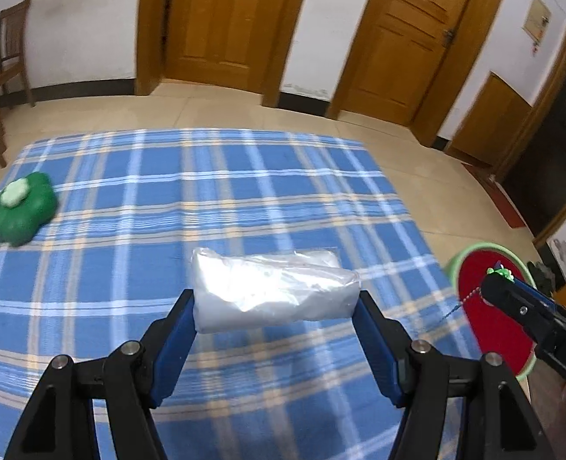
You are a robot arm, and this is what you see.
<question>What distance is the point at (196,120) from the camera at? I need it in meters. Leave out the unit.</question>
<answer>1.385</answer>
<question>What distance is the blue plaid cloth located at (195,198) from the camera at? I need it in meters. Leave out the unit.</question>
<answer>0.268</answer>
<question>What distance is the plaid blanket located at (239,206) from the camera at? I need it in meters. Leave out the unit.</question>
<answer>0.274</answer>
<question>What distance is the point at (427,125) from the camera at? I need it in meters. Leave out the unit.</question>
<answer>1.894</answer>
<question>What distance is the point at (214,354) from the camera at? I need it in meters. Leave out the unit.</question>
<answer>0.176</answer>
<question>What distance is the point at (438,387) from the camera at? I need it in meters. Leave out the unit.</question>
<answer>0.055</answer>
